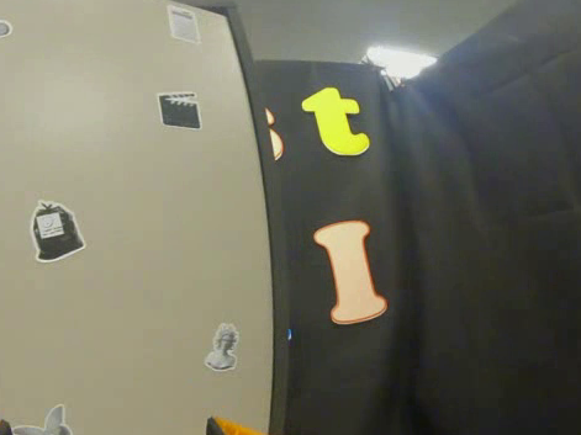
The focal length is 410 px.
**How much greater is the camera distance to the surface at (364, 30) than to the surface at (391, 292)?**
around 139 cm

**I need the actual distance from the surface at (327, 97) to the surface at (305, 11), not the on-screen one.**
around 146 cm

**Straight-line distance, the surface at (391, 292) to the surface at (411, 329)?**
around 13 cm

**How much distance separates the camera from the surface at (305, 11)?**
around 229 cm

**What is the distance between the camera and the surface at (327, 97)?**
around 127 cm

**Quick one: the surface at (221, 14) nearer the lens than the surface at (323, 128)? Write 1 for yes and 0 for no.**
1

